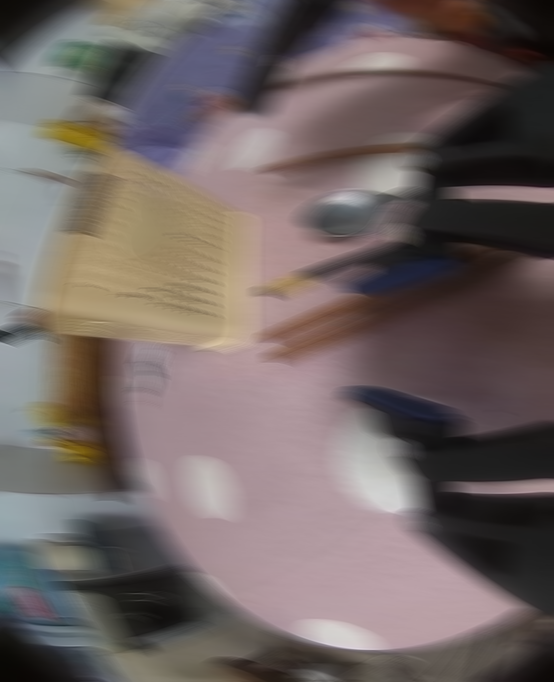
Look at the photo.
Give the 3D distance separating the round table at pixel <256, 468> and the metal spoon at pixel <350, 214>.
Roughly 19.0 cm
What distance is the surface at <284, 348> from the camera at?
Roughly 18.2 cm
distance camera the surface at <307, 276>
Roughly 17.1 cm
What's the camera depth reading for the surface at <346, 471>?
Roughly 13.9 cm
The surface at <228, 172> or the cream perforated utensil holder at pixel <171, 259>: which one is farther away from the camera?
The surface at <228, 172>
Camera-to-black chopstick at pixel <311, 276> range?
Roughly 16.9 cm
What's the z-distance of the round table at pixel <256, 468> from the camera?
Roughly 18.5 cm
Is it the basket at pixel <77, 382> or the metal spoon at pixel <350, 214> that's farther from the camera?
The basket
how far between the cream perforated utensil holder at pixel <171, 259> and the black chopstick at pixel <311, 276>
Roughly 9.8 cm
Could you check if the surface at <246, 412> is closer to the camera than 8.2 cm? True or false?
False
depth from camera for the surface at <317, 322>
Roughly 16.3 cm
